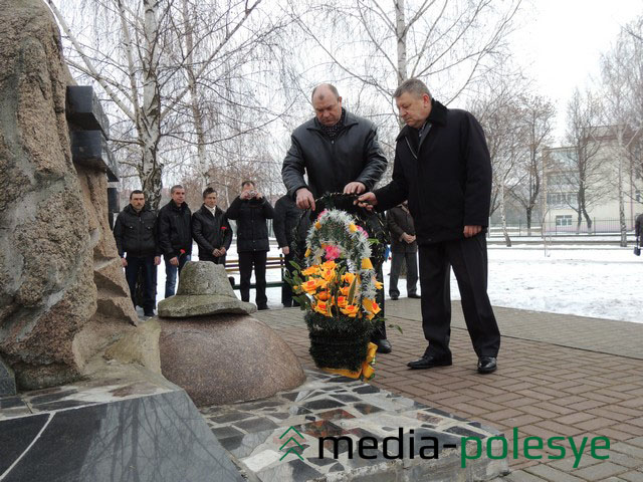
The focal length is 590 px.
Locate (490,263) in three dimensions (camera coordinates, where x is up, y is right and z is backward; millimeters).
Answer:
(-695, 5202, -18078)

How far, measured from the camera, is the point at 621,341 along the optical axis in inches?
228

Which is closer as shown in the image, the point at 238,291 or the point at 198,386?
the point at 198,386

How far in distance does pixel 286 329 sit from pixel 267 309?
1964mm

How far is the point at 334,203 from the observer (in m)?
4.62

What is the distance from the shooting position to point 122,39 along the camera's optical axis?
434 inches

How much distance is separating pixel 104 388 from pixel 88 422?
492mm

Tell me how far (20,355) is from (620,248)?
24.2 metres

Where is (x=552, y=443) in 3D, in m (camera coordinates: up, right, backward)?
(-1.06, 1.21, -3.09)

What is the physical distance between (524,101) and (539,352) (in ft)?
70.9

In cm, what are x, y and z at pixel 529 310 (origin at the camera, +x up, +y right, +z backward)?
(-97, 288, -814)

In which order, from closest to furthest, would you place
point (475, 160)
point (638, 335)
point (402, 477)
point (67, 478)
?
point (67, 478), point (402, 477), point (475, 160), point (638, 335)

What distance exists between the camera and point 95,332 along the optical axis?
147 inches

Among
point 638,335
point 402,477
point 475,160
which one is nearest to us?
point 402,477

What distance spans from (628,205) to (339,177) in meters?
56.3

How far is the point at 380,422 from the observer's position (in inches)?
117

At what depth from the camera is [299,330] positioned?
271 inches

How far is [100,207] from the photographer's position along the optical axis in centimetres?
396

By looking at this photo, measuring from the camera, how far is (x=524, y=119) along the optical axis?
29594 millimetres

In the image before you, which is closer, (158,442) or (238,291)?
(158,442)

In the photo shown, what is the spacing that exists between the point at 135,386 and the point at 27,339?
569 mm

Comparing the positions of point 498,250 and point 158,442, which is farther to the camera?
point 498,250

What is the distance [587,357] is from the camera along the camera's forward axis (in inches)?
201
